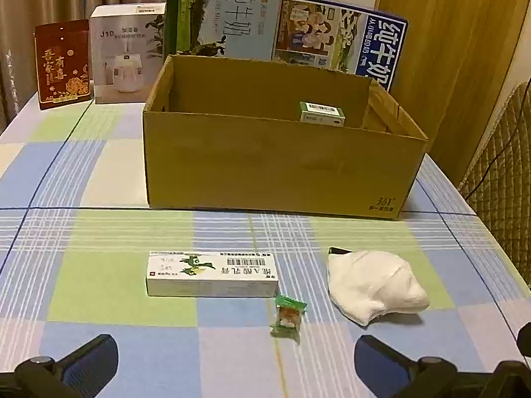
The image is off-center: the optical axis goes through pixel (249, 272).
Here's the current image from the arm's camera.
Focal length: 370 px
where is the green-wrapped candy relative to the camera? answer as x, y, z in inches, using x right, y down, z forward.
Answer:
(1.8, 2.6, 13.3)
